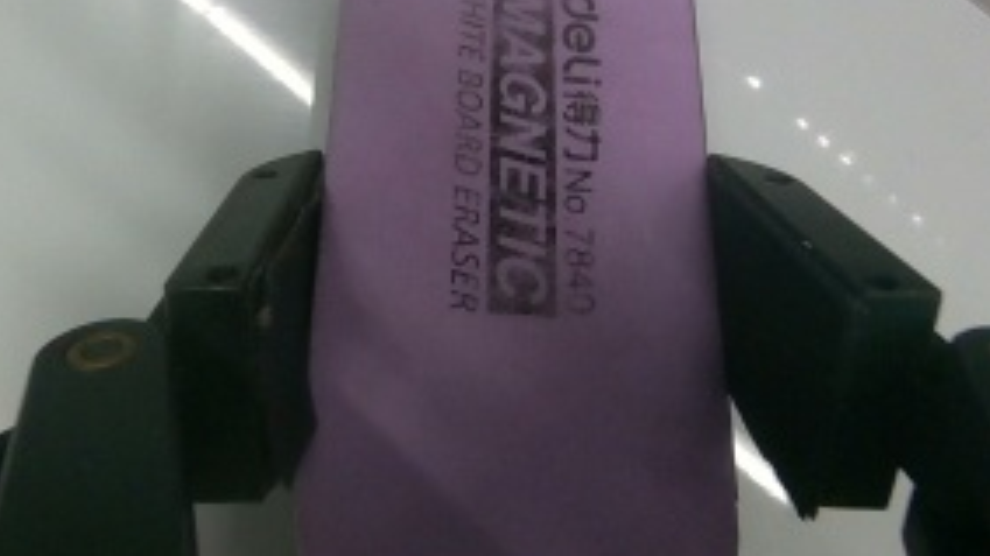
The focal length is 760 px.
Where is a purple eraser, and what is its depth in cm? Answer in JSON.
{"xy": [515, 466], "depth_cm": 7.7}
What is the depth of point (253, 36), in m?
0.124
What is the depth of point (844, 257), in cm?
6.9
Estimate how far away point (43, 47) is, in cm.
11.6
